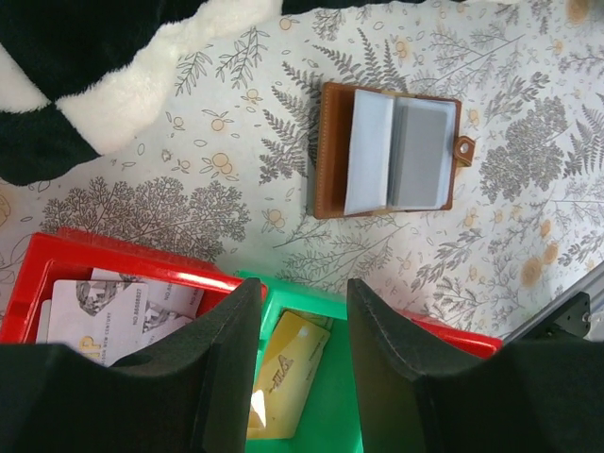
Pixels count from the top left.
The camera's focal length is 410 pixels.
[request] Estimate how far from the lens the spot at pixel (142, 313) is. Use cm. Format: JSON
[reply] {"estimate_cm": 27.3}
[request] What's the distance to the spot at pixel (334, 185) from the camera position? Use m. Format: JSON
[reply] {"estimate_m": 0.322}
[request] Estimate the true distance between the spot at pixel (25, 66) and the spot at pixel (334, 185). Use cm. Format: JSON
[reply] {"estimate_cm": 21.4}
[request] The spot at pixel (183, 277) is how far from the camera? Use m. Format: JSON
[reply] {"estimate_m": 0.213}
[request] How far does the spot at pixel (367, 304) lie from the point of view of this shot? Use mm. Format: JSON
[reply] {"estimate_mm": 111}
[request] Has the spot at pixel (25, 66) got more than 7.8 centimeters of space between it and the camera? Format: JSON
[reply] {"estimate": true}
